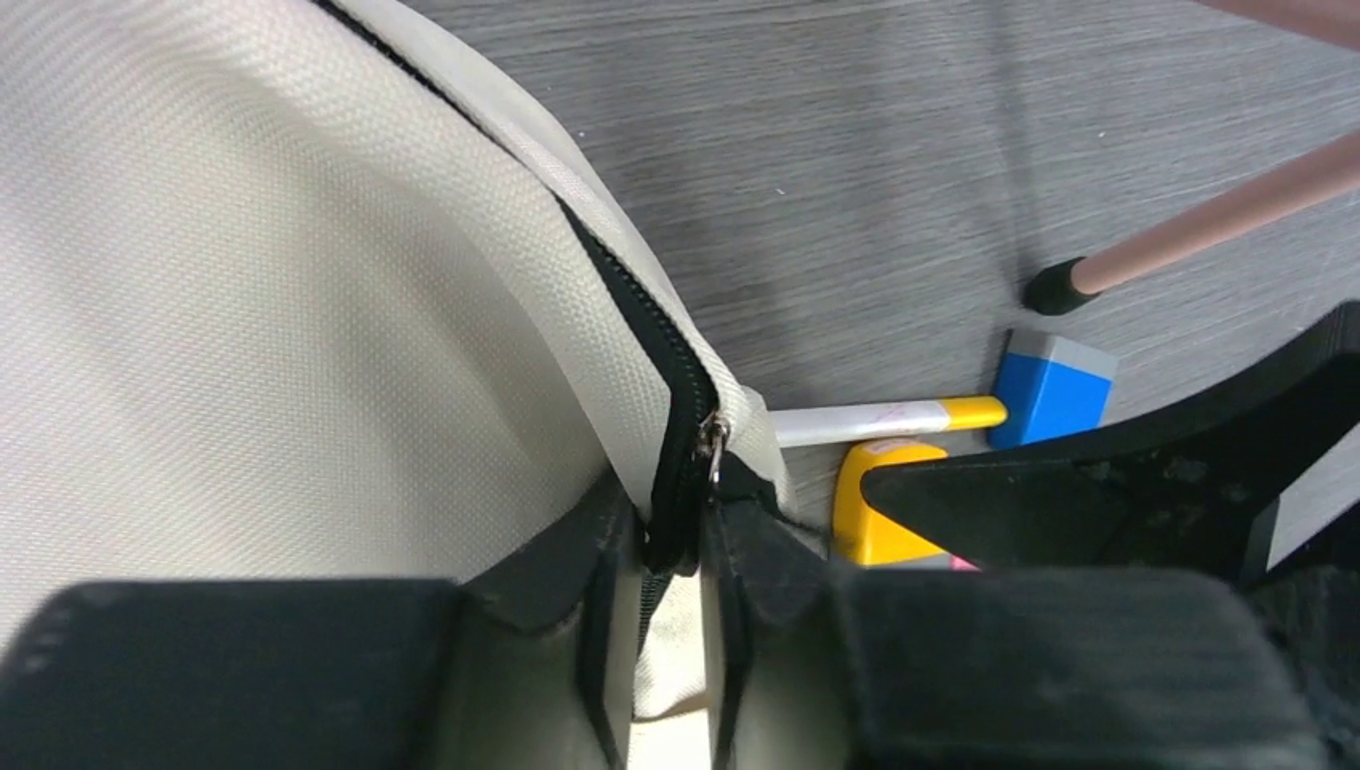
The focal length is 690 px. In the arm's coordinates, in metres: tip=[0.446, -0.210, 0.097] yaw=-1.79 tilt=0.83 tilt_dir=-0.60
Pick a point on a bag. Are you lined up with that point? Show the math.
Bag: at (352, 340)
Going straight down, the gripper lands at: (665, 472)
Offset right in the picture ≈ -0.063 m
Offset up in the picture ≈ 0.028 m
Picture right, in the arm's axes = (cos(yaw), sin(yaw)) = (cos(-1.79), sin(-1.79)) = (-0.217, -0.976)
Picture up, in the arm's axes = (-sin(yaw), cos(yaw)) = (0.976, -0.217)
Move = offset right × picture right + offset up × picture up = -0.063 × (-0.217, -0.976) + 0.028 × (0.976, -0.217) = (0.041, 0.055) m
Target = tip + move = (0.446, -0.210) + (0.041, 0.055) = (0.487, -0.155) m
Distance to move = √(0.041² + 0.055²) = 0.069 m
Lined up (within 0.02 m)? 0.069 ≥ 0.02, so no
